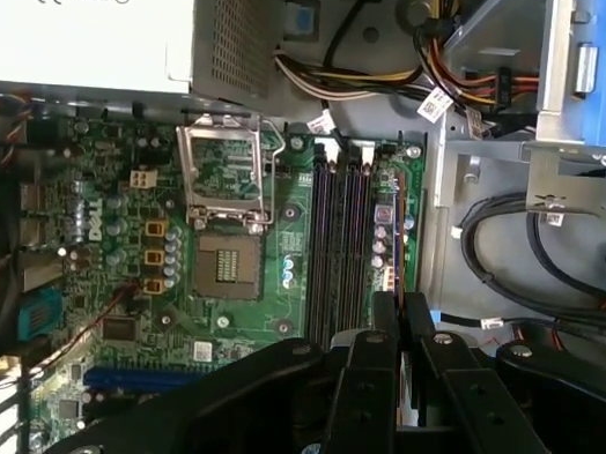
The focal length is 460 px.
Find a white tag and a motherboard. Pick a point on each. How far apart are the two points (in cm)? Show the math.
White tag: at (437, 102), depth: about 25.7 cm
Motherboard: at (183, 231), depth: about 28.5 cm
Gap in the image plane: about 17.2 cm
Depth gap = 28.5 - 25.7 = 2.8 cm
Total distance = sqrt(gap in the image plane^2 + depth gap^2) = sqrt(17.2^2 + 2.8^2) = 17.4 cm
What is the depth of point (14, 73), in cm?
13.7
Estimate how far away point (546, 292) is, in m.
0.310
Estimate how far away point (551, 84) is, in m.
0.132
